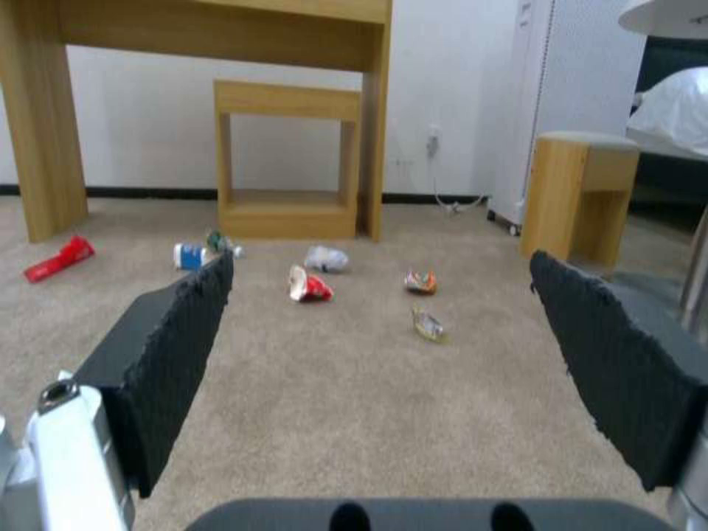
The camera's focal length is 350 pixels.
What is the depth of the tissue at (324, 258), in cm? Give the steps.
Actual size ≈ 15.3 cm
Edge pixels: (306, 255), (348, 264)
Size in the image = √((348 - 306)² + (264 - 255)²) = 43 px
Distance from the camera = focal length × actual size / size in the image = 350 × 15.3 / 43 = 124.5 cm
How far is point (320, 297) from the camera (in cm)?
109.0
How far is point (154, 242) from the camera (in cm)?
137.8
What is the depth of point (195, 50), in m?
1.543
